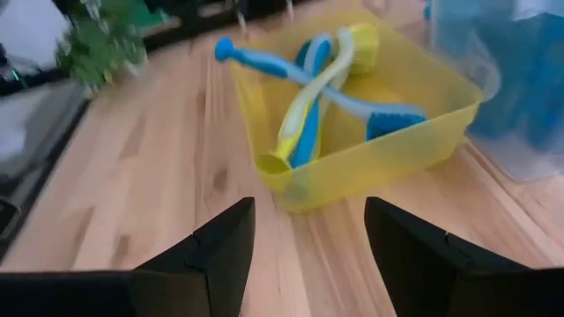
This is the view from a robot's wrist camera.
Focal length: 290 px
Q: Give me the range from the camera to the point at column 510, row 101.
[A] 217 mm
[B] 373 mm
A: A
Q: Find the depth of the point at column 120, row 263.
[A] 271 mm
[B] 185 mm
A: A
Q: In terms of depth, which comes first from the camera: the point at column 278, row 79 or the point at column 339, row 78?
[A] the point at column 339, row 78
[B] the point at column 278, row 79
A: A
